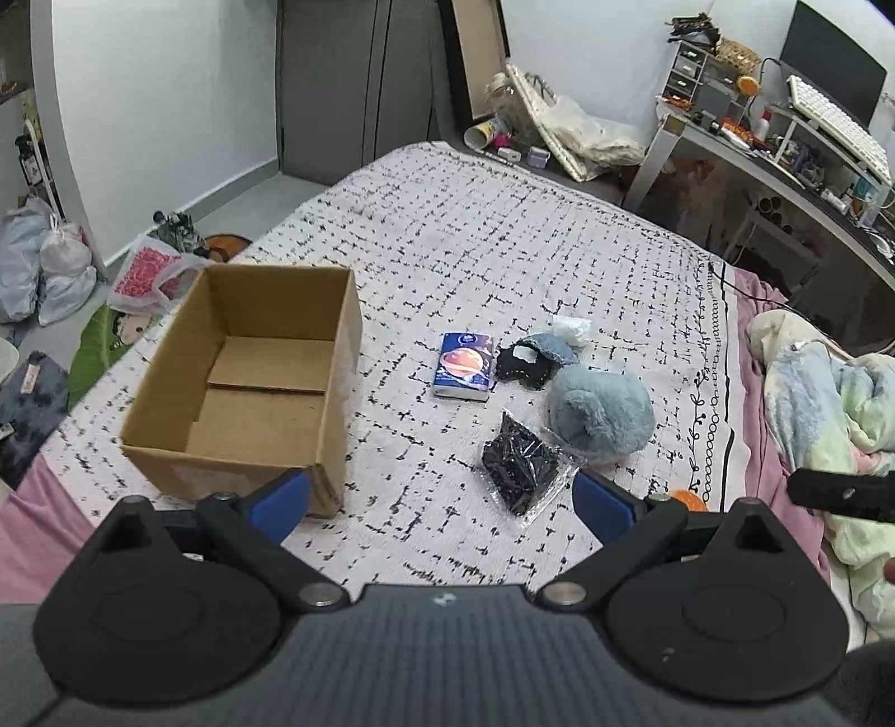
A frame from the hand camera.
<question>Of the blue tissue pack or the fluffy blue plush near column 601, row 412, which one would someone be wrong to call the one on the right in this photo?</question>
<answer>the blue tissue pack</answer>
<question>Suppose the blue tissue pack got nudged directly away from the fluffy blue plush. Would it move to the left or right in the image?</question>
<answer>left</answer>
